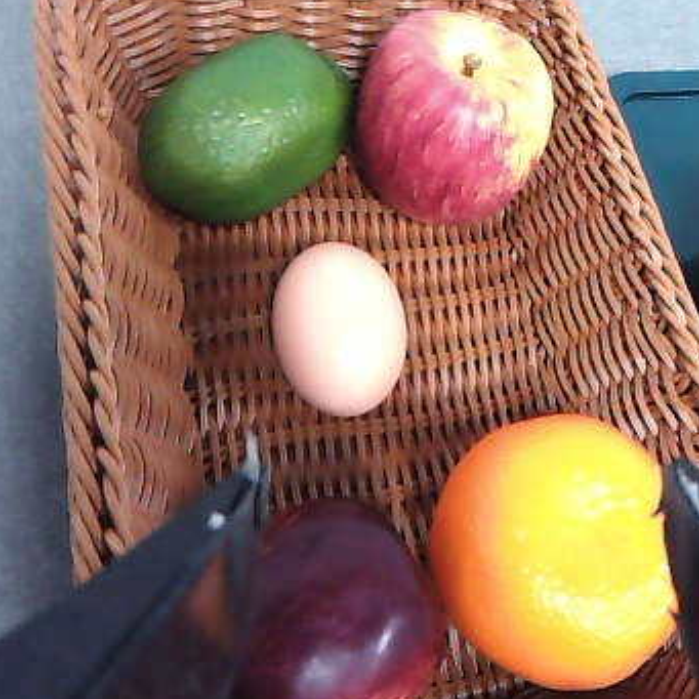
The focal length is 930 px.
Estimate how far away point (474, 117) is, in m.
0.314
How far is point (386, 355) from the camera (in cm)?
30.0
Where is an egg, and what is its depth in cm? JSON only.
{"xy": [339, 326], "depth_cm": 29.6}
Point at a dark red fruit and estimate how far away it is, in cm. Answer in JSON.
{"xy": [335, 626], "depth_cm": 23.1}
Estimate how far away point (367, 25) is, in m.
0.371
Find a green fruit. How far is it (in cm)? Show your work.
Location: (247, 126)
Edge pixels: (150, 188), (343, 72)
Size in pixels = √((343 - 150)² + (188 - 72)²) = 225 px
Actual size ≈ 7.8 cm
Distance = focal length × actual size / size in pixels = 930 × 7.8 / 225 = 32.2 cm
